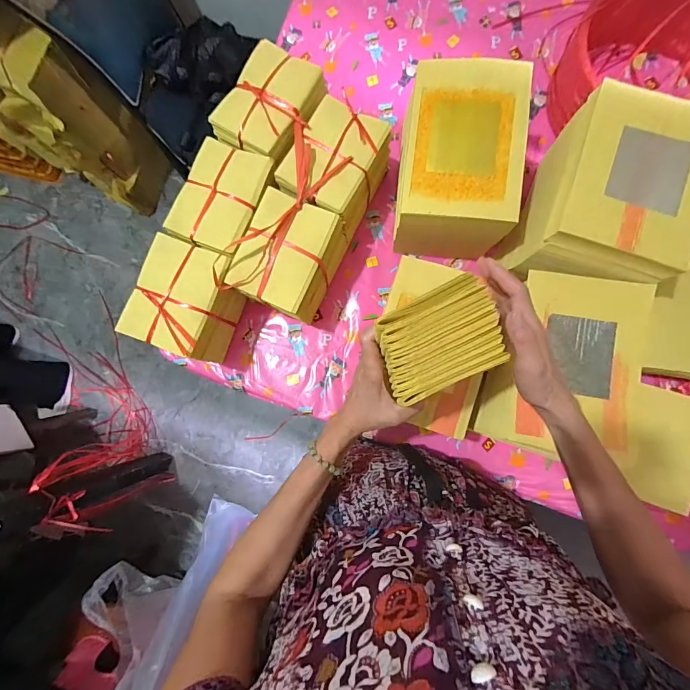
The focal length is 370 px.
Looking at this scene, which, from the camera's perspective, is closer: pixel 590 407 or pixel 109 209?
pixel 590 407

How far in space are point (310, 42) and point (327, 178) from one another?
14.96 inches

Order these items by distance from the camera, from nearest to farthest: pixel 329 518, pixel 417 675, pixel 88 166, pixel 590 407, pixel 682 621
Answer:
pixel 417 675
pixel 682 621
pixel 329 518
pixel 590 407
pixel 88 166

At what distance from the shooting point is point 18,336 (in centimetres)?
144.1

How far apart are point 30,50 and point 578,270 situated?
4.377ft

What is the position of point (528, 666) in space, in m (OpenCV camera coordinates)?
(0.099, 0.173, 0.199)

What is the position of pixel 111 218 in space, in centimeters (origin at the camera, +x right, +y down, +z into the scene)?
(-94.0, -50.8, 148.4)

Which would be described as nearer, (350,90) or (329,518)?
(329,518)

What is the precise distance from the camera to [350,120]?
0.574 meters

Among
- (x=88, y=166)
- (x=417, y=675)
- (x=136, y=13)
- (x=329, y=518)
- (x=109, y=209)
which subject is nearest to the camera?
(x=417, y=675)

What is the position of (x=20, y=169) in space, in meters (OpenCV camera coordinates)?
(-1.263, -0.683, 1.434)

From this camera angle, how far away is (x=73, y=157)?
1204 mm

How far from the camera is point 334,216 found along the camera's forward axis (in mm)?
556

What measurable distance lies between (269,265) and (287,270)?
0.029 meters

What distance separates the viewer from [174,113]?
1.067 m

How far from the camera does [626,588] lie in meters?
0.339

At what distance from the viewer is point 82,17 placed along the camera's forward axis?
2.816 ft

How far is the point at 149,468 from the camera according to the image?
124.9 cm

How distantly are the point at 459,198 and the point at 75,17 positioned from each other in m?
1.006

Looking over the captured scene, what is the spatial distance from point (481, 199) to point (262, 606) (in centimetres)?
55.8

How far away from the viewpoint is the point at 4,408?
1.093 m

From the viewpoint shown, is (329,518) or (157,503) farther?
(157,503)

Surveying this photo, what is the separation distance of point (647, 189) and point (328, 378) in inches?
20.91
